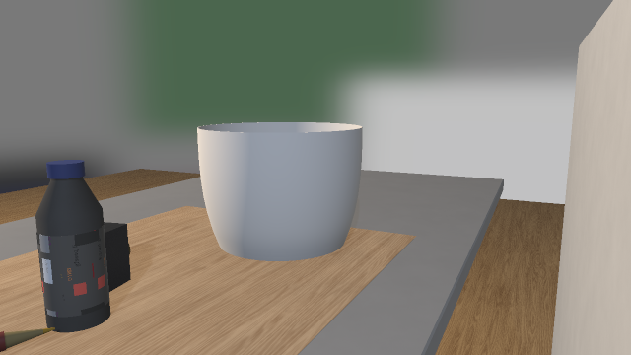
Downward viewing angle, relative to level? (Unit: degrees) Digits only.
10
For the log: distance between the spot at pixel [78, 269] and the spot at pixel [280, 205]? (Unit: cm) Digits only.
23
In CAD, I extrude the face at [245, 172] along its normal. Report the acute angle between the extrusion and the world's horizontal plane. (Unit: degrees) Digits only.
2
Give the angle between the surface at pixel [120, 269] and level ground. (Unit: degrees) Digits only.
90
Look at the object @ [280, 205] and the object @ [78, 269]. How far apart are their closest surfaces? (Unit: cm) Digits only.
16
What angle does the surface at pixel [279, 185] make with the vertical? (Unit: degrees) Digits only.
3
